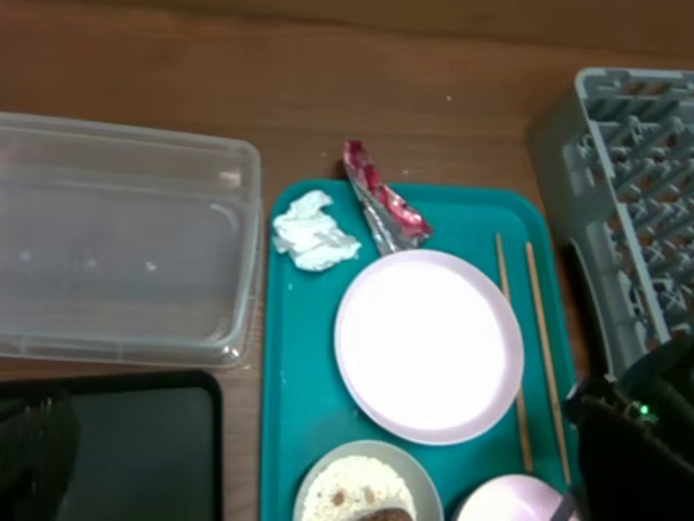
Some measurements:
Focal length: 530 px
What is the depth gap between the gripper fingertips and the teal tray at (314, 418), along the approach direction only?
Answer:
28.6 centimetres.
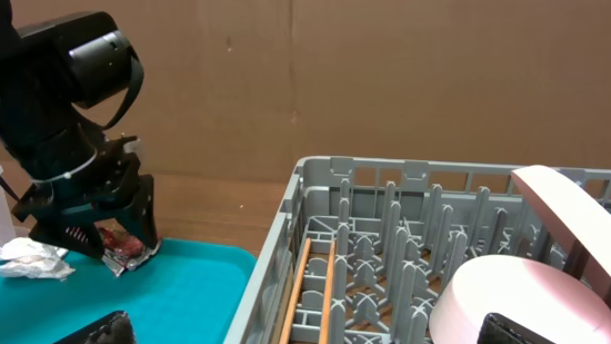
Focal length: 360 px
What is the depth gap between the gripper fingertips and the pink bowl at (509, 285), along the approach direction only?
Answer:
13.3 centimetres.
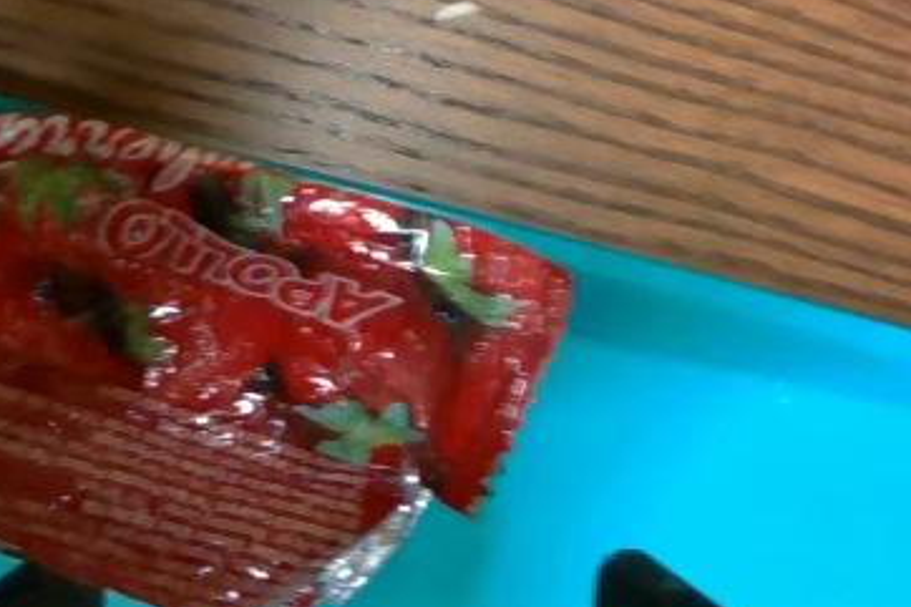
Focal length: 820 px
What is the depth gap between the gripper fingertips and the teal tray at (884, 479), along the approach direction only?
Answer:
4.3 centimetres.
